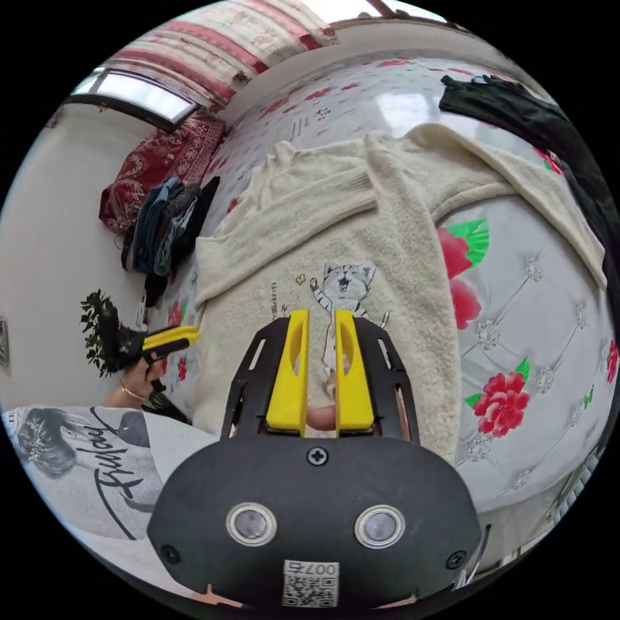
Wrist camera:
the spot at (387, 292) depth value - 20.3 centimetres.
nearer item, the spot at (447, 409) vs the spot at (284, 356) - The spot at (284, 356).
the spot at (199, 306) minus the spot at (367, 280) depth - 19.5 centimetres.
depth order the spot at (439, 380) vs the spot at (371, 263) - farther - The spot at (371, 263).
